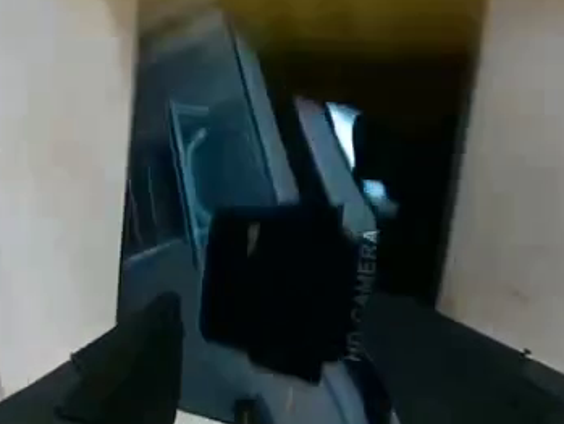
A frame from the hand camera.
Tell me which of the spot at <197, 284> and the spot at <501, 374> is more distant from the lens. The spot at <197, 284>.
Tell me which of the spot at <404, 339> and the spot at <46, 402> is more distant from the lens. The spot at <404, 339>.
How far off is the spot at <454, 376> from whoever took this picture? About 76 mm.
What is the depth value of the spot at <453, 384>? About 76 mm.
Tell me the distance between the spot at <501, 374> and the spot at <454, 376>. About 7 mm.
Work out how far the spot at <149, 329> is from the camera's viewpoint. About 83 mm.
